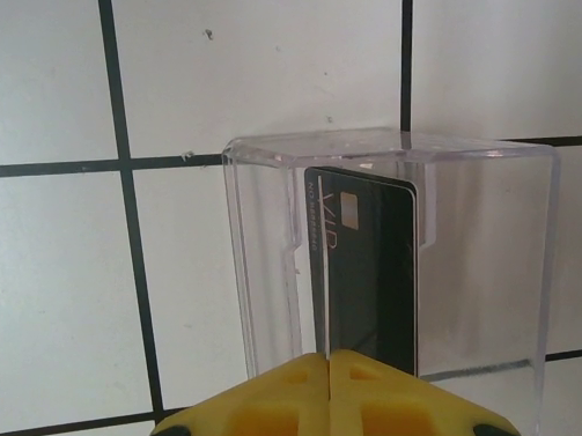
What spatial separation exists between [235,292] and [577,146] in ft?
0.49

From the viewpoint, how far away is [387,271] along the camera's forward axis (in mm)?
129

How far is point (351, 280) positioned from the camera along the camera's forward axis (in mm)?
146

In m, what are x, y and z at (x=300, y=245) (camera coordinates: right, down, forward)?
(0.004, 0.010, 0.171)

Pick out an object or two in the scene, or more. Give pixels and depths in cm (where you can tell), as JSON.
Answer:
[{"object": "dark card", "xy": [366, 273], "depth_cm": 13.7}, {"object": "clear box", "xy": [492, 261]}]

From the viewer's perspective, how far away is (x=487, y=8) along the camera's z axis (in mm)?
160

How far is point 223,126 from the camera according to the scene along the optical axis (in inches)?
6.26

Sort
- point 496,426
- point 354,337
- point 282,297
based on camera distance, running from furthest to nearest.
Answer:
1. point 282,297
2. point 354,337
3. point 496,426

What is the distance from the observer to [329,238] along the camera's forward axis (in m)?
0.15

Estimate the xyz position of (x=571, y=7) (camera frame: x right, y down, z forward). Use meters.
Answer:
(0.106, -0.079, 0.163)

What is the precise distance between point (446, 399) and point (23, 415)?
171 millimetres

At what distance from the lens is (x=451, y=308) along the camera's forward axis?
190 millimetres

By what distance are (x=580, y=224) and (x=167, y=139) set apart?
0.563 feet

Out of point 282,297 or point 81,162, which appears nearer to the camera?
point 81,162

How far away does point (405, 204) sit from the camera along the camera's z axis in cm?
11.7

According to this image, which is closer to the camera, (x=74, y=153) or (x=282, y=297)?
(x=74, y=153)

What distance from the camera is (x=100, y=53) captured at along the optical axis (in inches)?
5.83

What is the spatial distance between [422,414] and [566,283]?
16.3 centimetres
